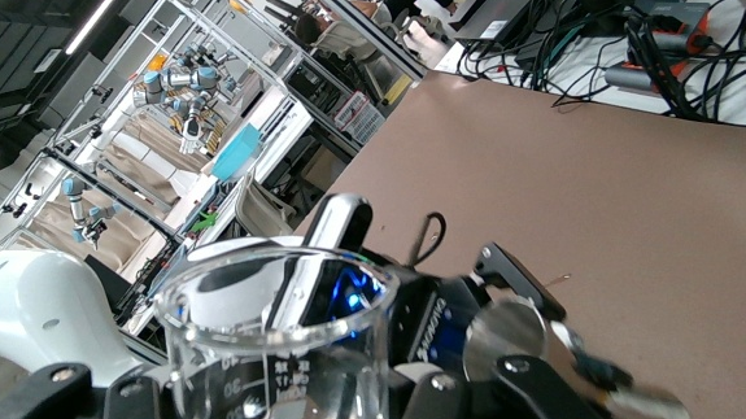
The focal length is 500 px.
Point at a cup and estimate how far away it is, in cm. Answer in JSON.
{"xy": [236, 343], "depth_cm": 10.0}
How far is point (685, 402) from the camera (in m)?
0.413
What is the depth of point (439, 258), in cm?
82.7
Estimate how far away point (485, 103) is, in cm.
103.9
